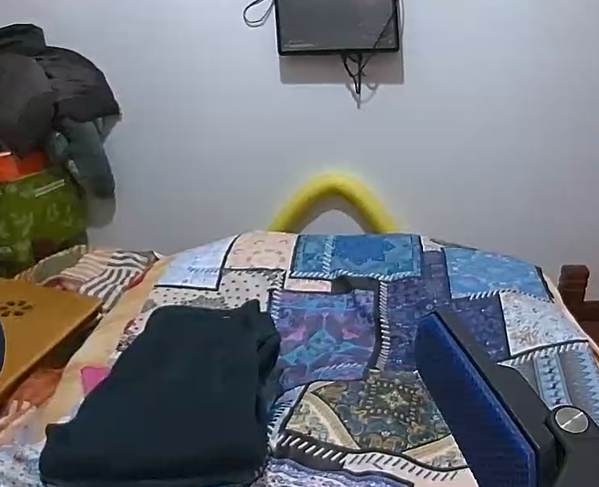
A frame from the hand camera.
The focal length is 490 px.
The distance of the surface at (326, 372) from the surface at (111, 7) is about one hundred sixty-one centimetres.
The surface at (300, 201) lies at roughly one hundred seventy-three centimetres from the camera.
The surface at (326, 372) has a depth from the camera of sixty-eight centimetres.
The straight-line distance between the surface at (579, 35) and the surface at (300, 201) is one hundred fifteen centimetres.
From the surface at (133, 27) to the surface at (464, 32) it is one hundred nineteen centimetres.
